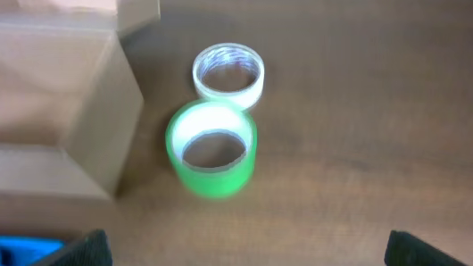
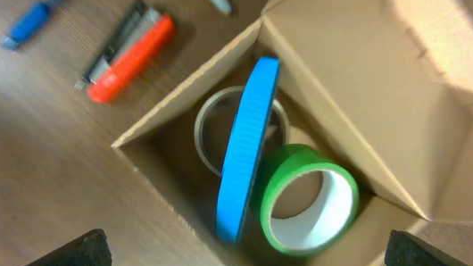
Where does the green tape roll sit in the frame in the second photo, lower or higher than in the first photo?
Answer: lower
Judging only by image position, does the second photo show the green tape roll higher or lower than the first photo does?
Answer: lower
